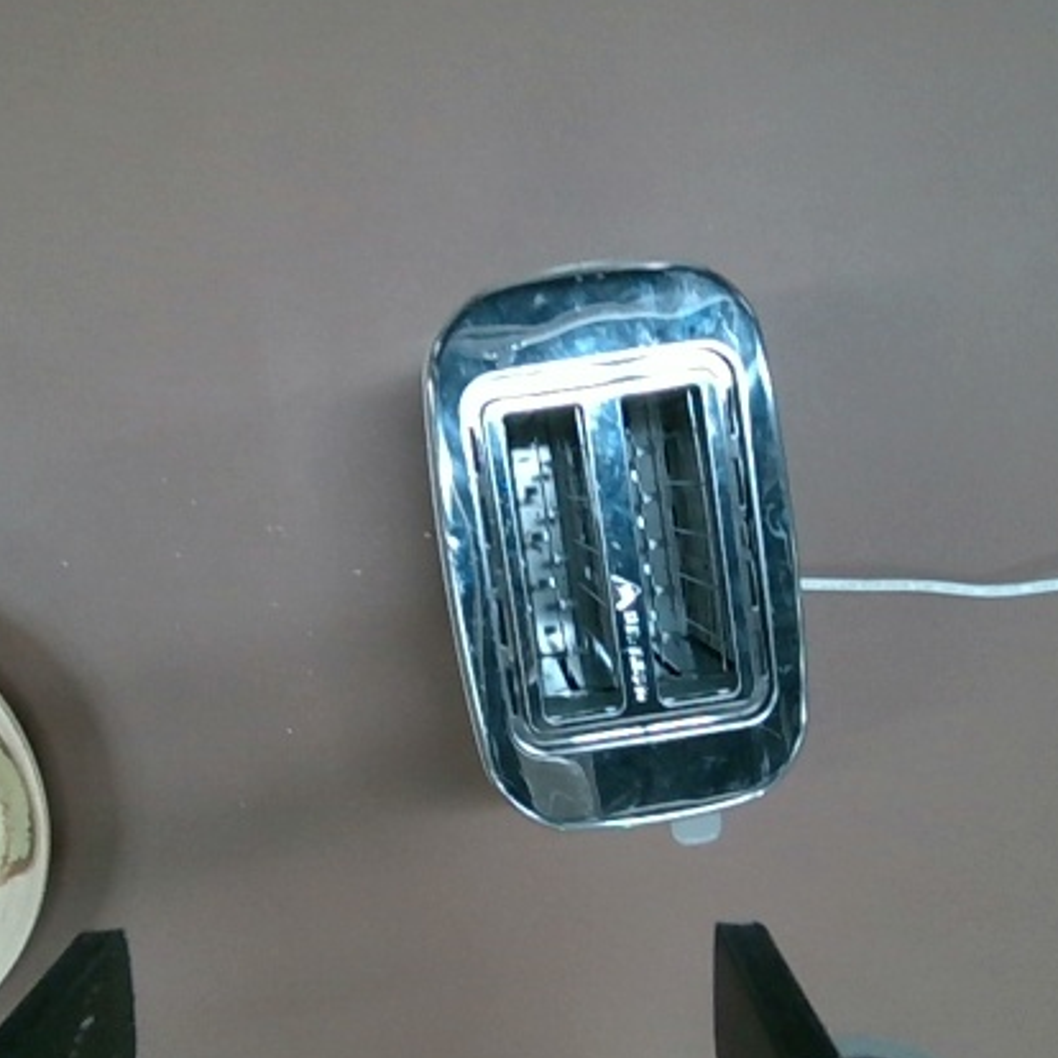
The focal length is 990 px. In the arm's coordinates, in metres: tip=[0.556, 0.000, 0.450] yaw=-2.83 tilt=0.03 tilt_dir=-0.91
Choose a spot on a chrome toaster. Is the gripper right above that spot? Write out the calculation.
Chrome toaster: at (612, 491)
Where the gripper would land: (465, 662)
Error right in the image ≈ 0.065 m
Error up in the image ≈ 0.075 m
Image right, in the arm's axes = (cos(yaw), sin(yaw)) = (cos(-2.83), sin(-2.83)) = (-0.952, -0.307)
Image up, in the arm's axes = (-sin(yaw), cos(yaw)) = (0.307, -0.952)
Move = error right × image right + error up × image up = 0.065 × (-0.952, -0.307) + 0.075 × (0.307, -0.952) = (-0.039, -0.091) m
New position = tip + move = (0.556, 0.000) + (-0.039, -0.091) = (0.517, -0.091) m
Length of the move = √((-0.039)² + (-0.091)²) = 0.099 m
Lined up (within 0.02 m)? 0.099 ≥ 0.02, so no
